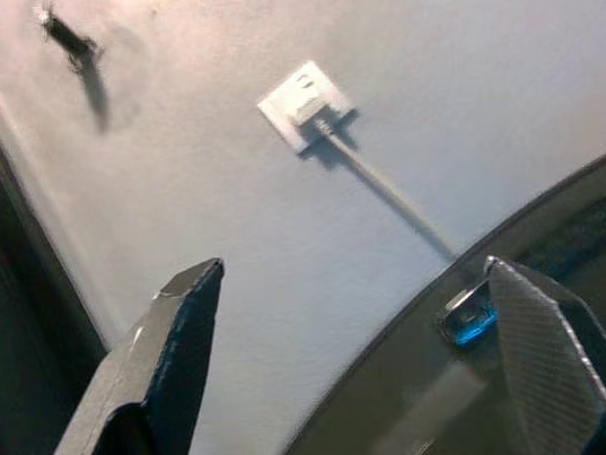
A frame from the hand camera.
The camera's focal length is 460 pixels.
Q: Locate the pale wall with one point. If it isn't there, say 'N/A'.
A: (406, 47)
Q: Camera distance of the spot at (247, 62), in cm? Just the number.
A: 50.2
